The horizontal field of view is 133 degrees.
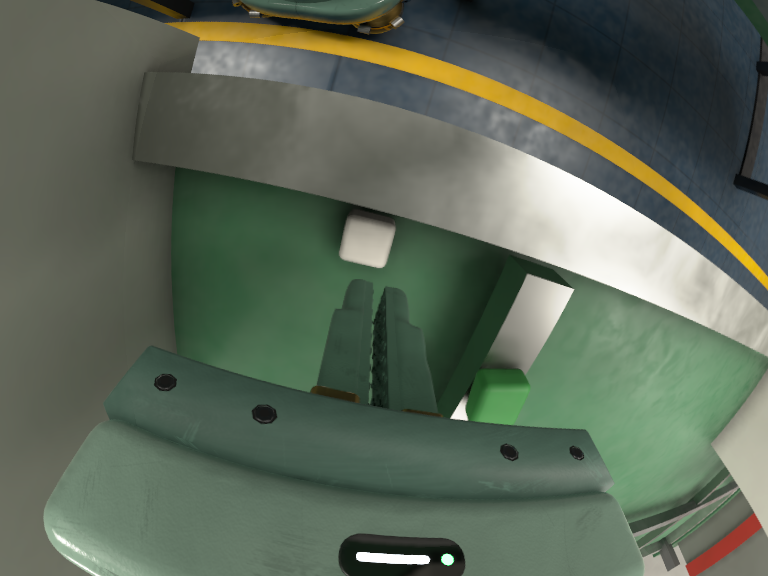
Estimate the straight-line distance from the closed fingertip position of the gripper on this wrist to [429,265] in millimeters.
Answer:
83

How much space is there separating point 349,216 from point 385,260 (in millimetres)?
35

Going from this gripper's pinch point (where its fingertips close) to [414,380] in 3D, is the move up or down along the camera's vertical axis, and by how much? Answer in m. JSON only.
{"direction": "down", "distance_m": 0.021}

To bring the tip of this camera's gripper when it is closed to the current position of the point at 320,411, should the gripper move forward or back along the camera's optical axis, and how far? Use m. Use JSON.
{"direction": "back", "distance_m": 0.093}

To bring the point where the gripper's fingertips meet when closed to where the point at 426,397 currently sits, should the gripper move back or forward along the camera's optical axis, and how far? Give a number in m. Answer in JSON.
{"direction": "back", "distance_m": 0.063}

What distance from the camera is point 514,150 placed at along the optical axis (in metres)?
0.143

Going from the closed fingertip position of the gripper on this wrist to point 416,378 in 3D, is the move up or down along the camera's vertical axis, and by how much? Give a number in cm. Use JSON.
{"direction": "down", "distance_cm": 2.0}

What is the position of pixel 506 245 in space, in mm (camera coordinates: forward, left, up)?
(165, -64, 22)

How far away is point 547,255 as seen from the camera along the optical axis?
168 mm

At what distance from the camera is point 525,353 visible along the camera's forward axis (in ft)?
0.649

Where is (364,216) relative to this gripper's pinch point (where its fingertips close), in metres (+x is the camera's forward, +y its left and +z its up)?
(0.040, 0.007, 0.049)

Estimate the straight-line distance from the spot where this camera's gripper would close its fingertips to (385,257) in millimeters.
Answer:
55

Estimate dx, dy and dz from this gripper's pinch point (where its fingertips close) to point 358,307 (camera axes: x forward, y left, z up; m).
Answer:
(-0.029, 0.005, -0.001)

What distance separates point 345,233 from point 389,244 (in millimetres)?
27

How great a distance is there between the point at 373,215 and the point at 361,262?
3.0cm

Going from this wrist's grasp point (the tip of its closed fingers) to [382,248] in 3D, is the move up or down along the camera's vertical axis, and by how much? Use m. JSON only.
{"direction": "up", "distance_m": 0.030}

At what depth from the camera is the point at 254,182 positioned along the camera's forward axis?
197 mm

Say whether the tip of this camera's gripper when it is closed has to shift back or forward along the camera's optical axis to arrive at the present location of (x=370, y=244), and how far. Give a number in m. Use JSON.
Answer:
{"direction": "forward", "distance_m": 0.044}

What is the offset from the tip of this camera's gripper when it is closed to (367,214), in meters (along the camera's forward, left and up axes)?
(0.045, 0.005, 0.051)

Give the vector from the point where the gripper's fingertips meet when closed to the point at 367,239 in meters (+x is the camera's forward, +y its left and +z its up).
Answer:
(0.042, 0.005, 0.035)
